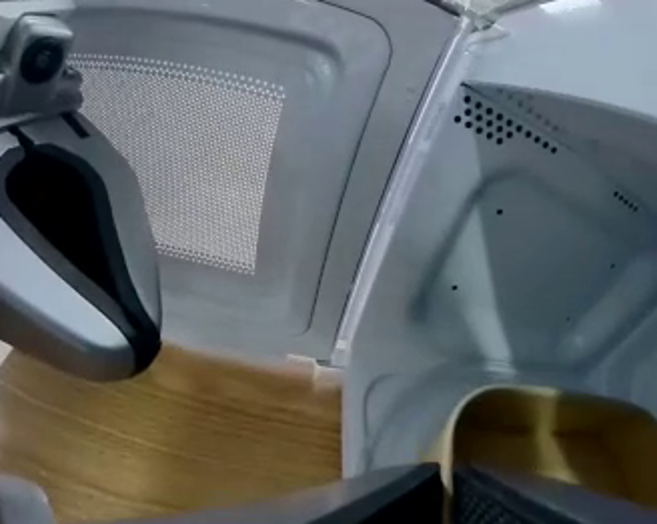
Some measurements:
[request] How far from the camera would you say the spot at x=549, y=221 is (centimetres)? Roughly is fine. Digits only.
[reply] 15
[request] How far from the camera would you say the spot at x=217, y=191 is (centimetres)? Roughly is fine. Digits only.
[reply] 18
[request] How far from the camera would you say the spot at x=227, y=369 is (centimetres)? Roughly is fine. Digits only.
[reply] 23
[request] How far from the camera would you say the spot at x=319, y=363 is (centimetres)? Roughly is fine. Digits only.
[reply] 23
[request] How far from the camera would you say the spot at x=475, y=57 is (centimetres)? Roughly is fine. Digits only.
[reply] 11
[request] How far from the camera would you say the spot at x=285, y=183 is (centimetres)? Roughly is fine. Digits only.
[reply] 17
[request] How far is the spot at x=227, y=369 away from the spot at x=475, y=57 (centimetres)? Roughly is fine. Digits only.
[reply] 25
